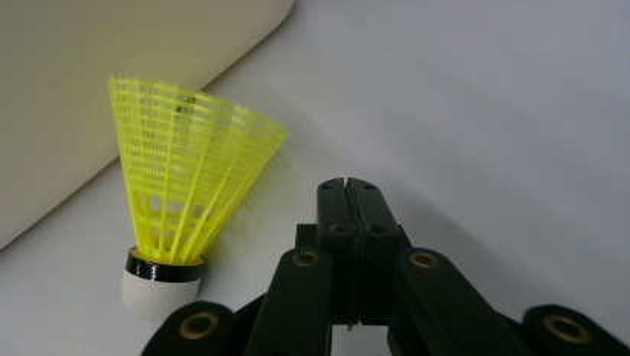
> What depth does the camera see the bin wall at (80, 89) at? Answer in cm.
Roughly 12.2 centimetres.
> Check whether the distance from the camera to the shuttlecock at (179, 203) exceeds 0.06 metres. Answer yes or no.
yes
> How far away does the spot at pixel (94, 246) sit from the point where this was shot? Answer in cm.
About 15.4 centimetres from the camera.
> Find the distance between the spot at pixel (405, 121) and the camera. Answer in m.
Roughly 0.143 metres.
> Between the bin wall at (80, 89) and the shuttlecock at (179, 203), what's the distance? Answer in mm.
Somewhere around 57 millimetres.
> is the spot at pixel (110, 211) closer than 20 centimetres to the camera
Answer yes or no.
yes
